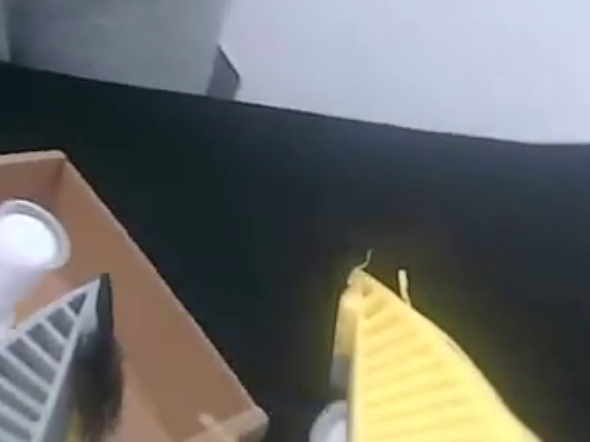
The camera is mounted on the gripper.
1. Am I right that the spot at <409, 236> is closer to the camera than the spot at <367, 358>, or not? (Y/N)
N
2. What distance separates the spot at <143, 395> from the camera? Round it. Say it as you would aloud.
thirty-three centimetres
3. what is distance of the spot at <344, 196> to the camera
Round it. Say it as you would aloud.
fifty-three centimetres
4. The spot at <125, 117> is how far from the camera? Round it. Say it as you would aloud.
forty-nine centimetres
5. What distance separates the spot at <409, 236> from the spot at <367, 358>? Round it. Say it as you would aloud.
forty-two centimetres
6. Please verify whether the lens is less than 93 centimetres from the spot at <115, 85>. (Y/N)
Y
